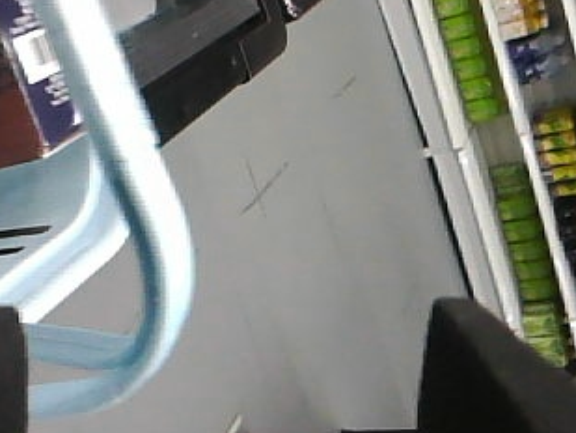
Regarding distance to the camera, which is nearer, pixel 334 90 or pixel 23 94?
pixel 23 94

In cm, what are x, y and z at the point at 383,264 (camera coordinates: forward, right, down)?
(341.3, 34.3, 17.1)

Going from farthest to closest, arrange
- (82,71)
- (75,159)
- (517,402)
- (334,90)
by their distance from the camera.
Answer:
(334,90)
(75,159)
(82,71)
(517,402)

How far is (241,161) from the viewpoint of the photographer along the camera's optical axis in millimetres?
2542

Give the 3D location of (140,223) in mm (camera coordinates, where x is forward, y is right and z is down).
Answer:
(177, -29, 1)

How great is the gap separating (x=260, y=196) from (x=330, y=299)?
50.9 centimetres

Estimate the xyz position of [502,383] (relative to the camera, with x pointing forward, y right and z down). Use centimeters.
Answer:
(9.6, 2.1, 1.7)

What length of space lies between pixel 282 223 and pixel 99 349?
2.51m

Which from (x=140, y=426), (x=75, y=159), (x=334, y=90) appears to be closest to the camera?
(x=75, y=159)

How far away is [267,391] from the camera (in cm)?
248.5

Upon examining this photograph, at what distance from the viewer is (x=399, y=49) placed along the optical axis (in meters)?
3.92

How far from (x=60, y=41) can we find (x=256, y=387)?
2.32m

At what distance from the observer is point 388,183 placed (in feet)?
11.80

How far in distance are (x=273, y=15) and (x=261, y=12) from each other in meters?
0.02

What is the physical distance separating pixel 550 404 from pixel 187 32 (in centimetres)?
63.8

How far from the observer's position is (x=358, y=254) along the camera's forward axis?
3220 millimetres

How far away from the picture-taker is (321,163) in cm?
303.4

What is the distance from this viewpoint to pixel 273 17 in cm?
84.5

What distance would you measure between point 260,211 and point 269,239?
0.294 feet

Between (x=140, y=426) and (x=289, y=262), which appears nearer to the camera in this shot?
(x=140, y=426)

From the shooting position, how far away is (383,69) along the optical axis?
377.3 cm

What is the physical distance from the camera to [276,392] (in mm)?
2529
